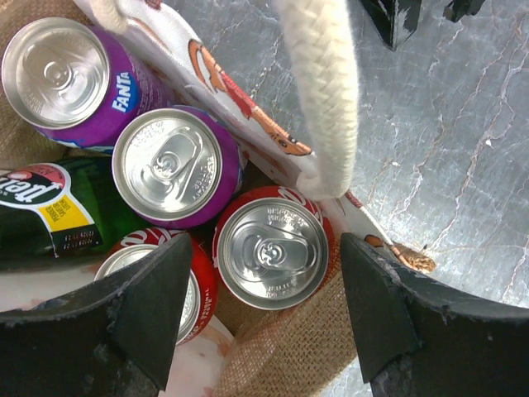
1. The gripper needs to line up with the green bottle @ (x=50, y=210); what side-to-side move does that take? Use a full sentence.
The left/right displacement of the green bottle @ (x=50, y=210) relative to the tool tip is 3.9 inches left.
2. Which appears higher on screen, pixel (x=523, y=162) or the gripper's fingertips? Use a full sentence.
Pixel (x=523, y=162) is higher in the camera image.
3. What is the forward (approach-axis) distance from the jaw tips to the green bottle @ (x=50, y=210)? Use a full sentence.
The approach depth from the fingertips to the green bottle @ (x=50, y=210) is about 0.4 inches.
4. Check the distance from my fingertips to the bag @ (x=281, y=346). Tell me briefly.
Straight-line range from the fingertips to the bag @ (x=281, y=346): 1.9 inches.
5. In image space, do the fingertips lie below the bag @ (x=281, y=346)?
No.
